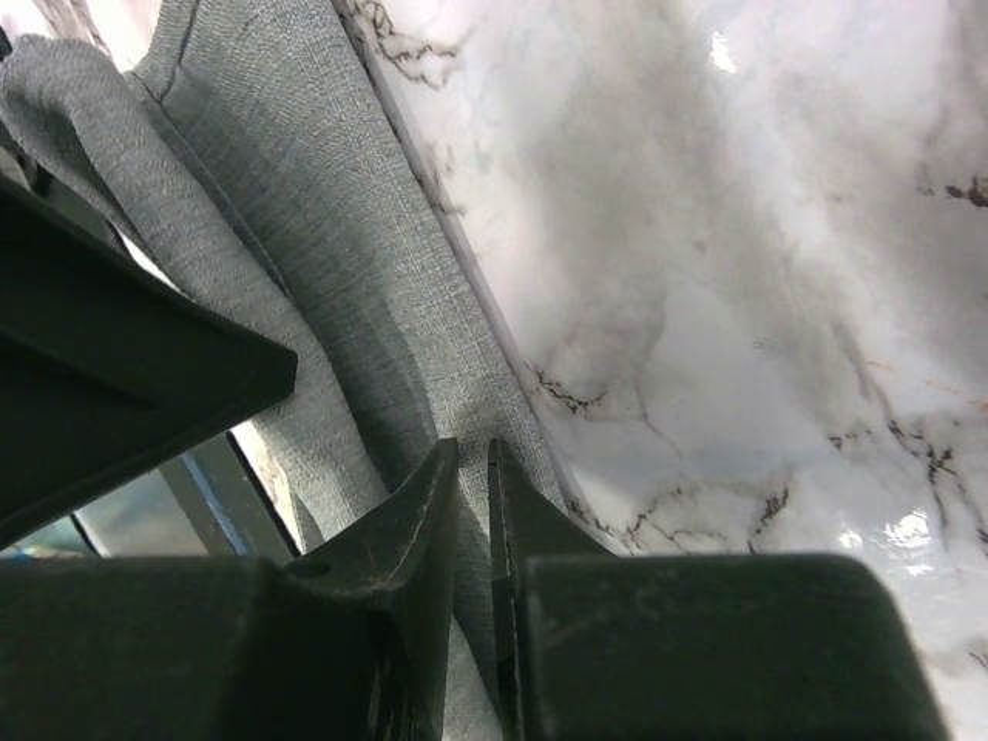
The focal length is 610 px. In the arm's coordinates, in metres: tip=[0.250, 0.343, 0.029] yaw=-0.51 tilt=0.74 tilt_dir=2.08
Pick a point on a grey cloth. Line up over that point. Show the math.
Grey cloth: pixel (244, 155)
Going straight down, the gripper lands at: (486, 443)
Error right in the image ≈ -0.077 m
Error up in the image ≈ 0.064 m
Image right, in the arm's axes = (cos(yaw), sin(yaw)) = (cos(-0.51), sin(-0.51)) = (0.873, -0.488)
Image up, in the arm's axes = (-sin(yaw), cos(yaw)) = (0.488, 0.873)
Move = error right × image right + error up × image up = -0.077 × (0.873, -0.488) + 0.064 × (0.488, 0.873) = (-0.036, 0.093) m
Target = tip + move = (0.250, 0.343) + (-0.036, 0.093) = (0.214, 0.436) m
Distance to move = √((-0.036)² + 0.093²) = 0.100 m
Lined up before the move (within 0.02 m)? 0.100 ≥ 0.02, so no
